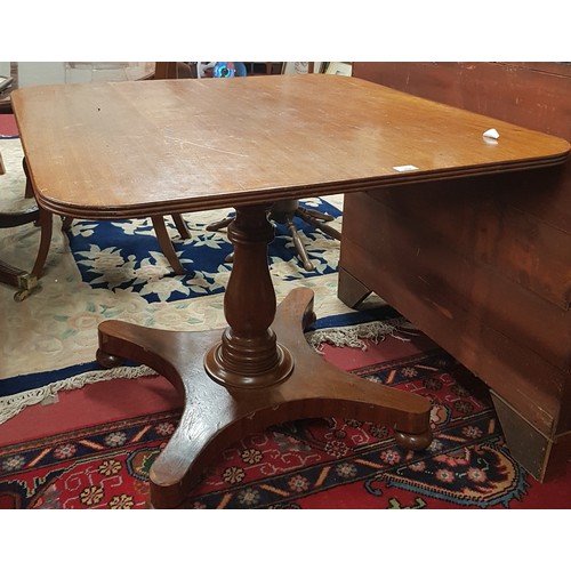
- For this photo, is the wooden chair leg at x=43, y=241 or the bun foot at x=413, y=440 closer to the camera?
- The bun foot.
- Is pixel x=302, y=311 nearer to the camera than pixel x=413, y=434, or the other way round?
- Pixel x=413, y=434.
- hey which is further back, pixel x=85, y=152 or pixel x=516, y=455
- Pixel x=516, y=455.
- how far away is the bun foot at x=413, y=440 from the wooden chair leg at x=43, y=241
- 1.25 m.
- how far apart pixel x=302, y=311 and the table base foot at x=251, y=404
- 0.42 m.
